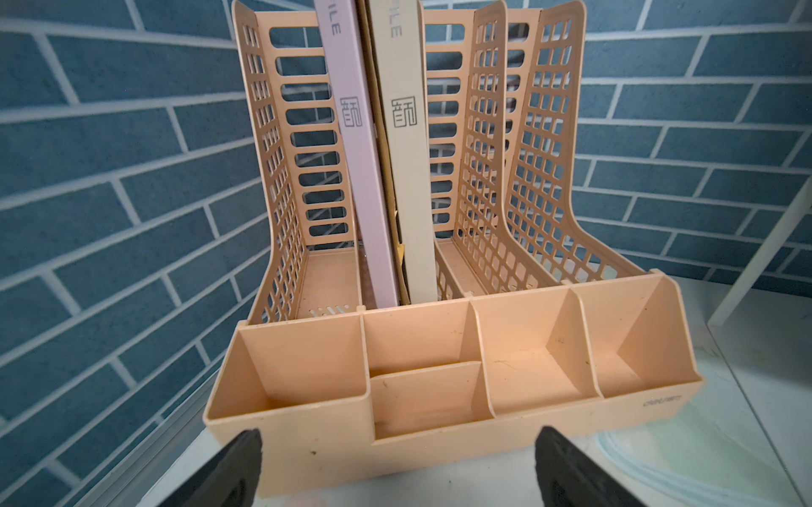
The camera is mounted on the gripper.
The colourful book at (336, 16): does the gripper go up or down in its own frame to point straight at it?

up

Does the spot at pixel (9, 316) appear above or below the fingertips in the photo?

above

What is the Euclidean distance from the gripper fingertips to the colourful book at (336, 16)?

approx. 0.157m

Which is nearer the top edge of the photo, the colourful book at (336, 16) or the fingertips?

the colourful book at (336, 16)

